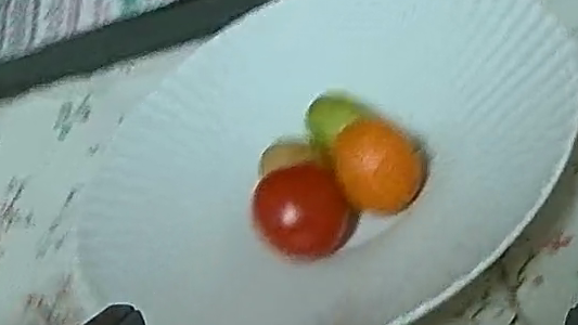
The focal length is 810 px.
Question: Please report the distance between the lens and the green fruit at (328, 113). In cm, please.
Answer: The camera is 33.4 cm from the green fruit at (328, 113).

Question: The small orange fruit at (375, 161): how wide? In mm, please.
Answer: 32 mm

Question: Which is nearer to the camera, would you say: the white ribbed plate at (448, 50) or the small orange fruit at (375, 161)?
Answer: I'd say the small orange fruit.

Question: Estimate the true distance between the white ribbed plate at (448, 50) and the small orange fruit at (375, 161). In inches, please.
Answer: Looks like 2.8 in.

